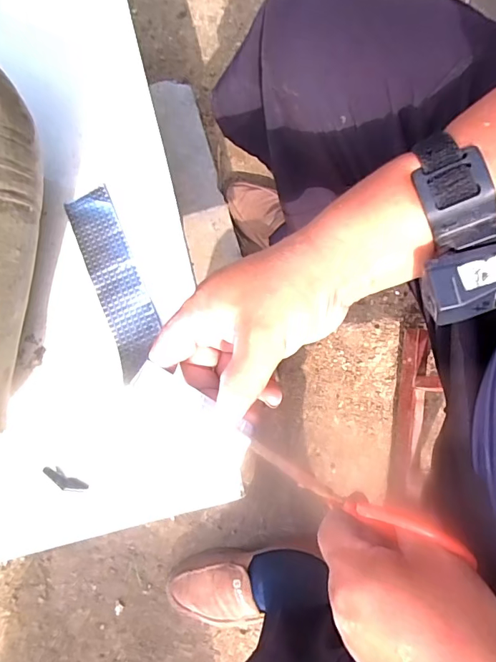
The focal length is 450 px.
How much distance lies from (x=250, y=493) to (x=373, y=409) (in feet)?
0.76

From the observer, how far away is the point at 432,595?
0.715 feet

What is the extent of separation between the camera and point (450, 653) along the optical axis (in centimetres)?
20.0

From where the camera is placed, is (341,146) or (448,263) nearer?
(448,263)

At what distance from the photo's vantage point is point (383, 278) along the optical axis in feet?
0.90

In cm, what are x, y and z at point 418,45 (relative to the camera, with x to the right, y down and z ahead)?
(11.3, -18.9, 29.6)

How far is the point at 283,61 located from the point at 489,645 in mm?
370

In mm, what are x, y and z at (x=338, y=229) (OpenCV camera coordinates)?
(52, -58, 253)

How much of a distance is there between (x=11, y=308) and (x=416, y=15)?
1.089ft

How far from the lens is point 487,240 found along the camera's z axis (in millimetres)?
242

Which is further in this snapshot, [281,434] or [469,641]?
[281,434]

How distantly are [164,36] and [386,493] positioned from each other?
0.91 metres

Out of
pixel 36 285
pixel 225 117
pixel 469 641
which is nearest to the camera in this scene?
pixel 469 641

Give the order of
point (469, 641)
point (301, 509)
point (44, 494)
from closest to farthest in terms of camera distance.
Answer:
point (469, 641) → point (44, 494) → point (301, 509)

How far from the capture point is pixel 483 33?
0.981ft

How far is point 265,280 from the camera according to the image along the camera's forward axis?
250 mm

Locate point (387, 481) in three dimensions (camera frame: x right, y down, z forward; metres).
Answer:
(0.213, 0.229, 0.680)

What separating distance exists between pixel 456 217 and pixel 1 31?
489 mm

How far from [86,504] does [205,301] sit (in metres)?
0.20

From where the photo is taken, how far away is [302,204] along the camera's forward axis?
0.46m

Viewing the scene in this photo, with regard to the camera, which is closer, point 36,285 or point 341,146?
point 341,146

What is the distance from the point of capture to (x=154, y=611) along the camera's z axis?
2.178 feet

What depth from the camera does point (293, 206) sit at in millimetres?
467
